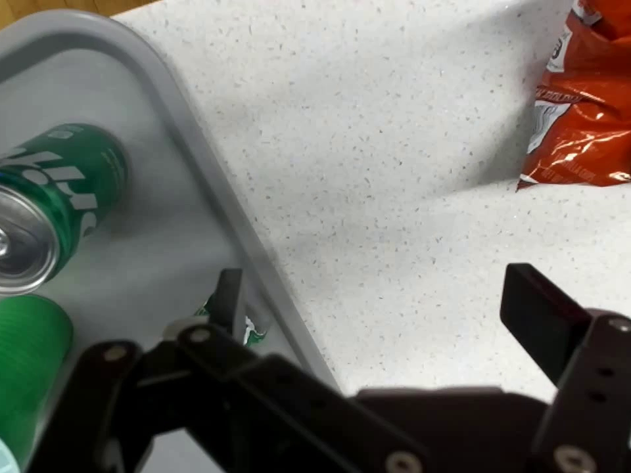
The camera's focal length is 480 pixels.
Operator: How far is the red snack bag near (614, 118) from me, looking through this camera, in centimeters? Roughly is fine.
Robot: 26 centimetres
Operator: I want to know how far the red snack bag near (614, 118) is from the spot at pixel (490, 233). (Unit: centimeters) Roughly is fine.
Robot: 11 centimetres
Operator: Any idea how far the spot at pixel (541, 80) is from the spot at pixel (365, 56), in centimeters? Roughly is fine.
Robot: 11 centimetres
